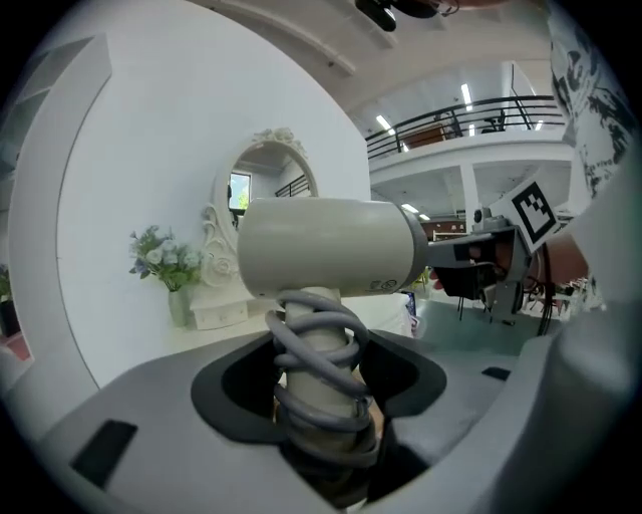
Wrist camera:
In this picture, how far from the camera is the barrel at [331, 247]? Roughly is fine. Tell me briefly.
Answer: Somewhere near 75 mm.
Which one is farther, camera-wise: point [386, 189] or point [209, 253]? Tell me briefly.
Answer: That's point [386, 189].
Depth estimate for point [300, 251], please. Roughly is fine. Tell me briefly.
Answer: The depth is 73 mm.
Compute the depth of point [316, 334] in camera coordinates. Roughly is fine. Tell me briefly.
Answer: It's roughly 64 mm from the lens.
